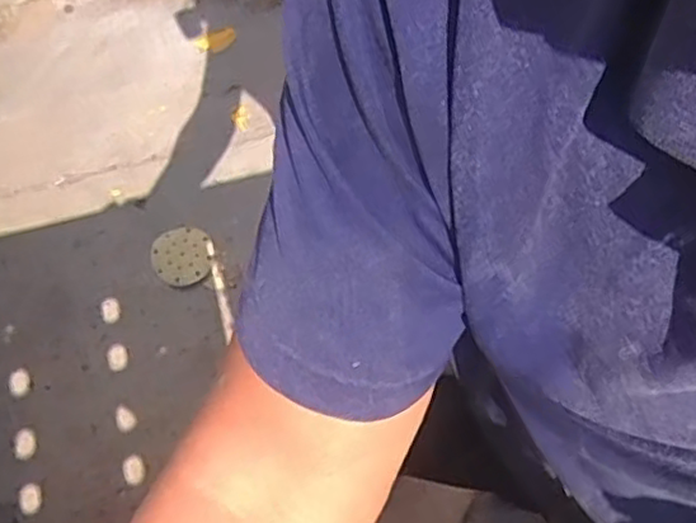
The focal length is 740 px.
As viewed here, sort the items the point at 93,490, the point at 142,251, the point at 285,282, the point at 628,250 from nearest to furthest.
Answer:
the point at 628,250 → the point at 285,282 → the point at 93,490 → the point at 142,251

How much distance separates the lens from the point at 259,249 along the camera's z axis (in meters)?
0.295

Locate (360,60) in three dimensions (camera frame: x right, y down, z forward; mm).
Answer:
(4, -60, 221)

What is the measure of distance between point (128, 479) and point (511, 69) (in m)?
1.381

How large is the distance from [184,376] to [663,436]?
1315mm

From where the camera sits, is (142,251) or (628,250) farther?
(142,251)

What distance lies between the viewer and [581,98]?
0.635 feet

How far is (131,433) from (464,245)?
1353 millimetres

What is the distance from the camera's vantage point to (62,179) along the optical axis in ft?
5.404

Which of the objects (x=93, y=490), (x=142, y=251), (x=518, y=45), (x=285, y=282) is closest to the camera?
(x=518, y=45)

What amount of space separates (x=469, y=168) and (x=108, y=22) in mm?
1820

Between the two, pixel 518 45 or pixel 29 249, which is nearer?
pixel 518 45

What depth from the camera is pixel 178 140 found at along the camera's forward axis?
1690 mm

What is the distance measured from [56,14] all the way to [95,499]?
118.3 centimetres

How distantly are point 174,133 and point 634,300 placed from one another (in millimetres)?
1580

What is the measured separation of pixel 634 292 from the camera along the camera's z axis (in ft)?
0.769

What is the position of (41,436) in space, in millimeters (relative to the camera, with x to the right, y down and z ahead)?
(-603, 343, 1447)

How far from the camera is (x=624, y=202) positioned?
0.210 meters

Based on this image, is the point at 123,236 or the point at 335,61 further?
the point at 123,236

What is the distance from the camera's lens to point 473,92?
203mm

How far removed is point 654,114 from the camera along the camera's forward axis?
0.171 metres

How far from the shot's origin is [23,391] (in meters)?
1.474

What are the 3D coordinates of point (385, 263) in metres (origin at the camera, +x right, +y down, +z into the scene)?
(0.013, 0.001, 0.253)
